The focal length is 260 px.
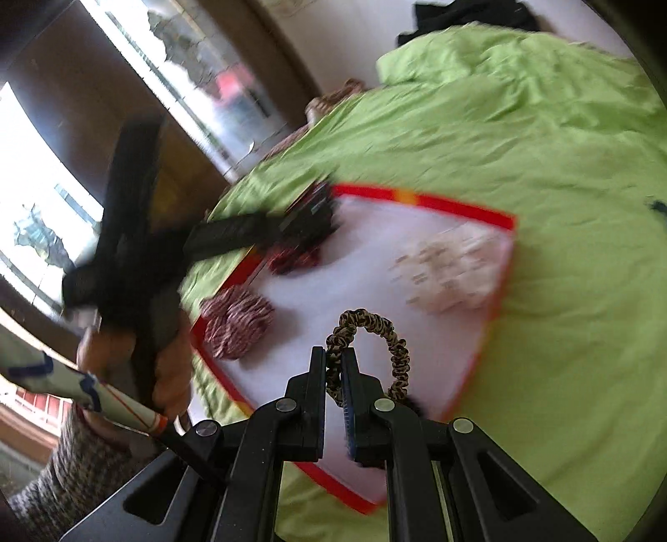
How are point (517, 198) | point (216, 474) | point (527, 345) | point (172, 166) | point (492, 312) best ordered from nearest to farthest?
1. point (216, 474)
2. point (527, 345)
3. point (492, 312)
4. point (517, 198)
5. point (172, 166)

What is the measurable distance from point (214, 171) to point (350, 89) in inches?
22.56

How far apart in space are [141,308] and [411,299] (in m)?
0.163

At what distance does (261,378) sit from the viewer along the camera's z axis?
22.0 cm

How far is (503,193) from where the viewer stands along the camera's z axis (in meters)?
0.227

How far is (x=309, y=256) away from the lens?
10.44 inches

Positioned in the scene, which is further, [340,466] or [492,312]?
[492,312]

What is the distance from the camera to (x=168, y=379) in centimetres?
12.2

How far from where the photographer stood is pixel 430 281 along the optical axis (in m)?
0.167

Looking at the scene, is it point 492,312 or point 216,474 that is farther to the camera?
point 492,312

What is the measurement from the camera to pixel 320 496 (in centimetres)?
13.9

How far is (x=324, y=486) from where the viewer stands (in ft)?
0.442

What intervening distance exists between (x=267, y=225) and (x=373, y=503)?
7.40 inches

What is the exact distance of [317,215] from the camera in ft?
0.625

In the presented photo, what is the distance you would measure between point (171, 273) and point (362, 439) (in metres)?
0.104

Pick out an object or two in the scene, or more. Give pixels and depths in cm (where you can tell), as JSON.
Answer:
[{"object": "red checked scrunchie", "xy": [238, 329], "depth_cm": 23.3}, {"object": "tray", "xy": [421, 200], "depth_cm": 24.4}, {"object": "leopard-print hair tie", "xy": [388, 338]}]

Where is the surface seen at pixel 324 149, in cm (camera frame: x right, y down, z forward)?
(-0.9, -27.7, 46.1)

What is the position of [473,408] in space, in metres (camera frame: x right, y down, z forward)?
(0.099, 0.083, 0.141)
